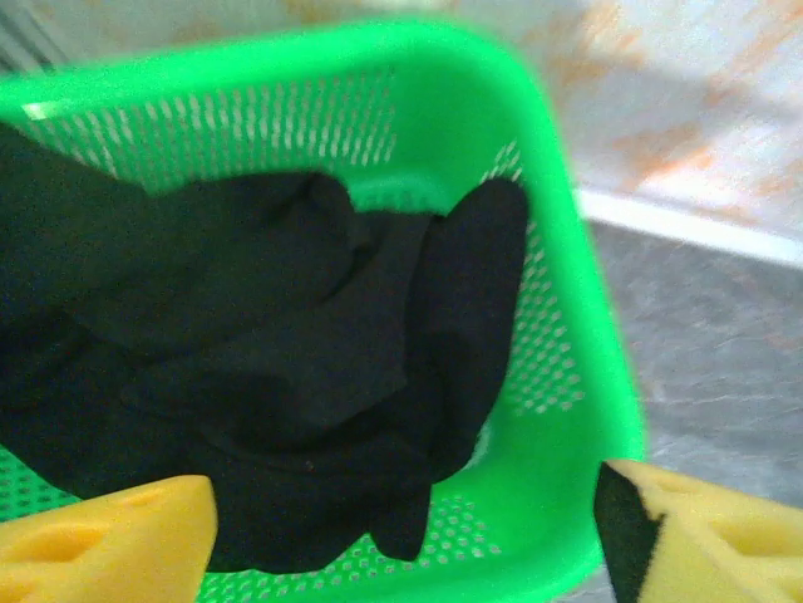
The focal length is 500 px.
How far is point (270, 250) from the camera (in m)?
0.227
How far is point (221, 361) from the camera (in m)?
0.207
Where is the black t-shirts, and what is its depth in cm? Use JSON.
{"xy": [276, 363], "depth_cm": 19.4}
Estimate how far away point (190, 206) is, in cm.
24.8
